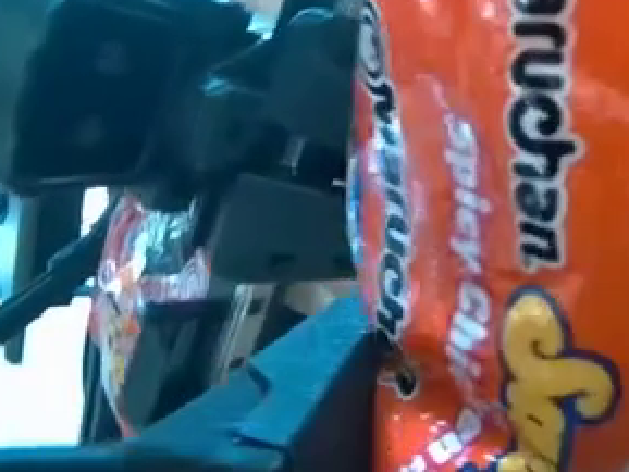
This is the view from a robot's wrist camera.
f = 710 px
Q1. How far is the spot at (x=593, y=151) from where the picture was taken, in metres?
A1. 0.059

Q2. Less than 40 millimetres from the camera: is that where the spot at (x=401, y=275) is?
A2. No.

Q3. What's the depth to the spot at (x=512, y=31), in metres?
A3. 0.061

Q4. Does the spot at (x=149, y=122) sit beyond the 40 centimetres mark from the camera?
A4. No.

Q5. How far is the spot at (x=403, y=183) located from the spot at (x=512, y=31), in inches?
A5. 0.8

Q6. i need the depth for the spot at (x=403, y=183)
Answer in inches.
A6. 3.0

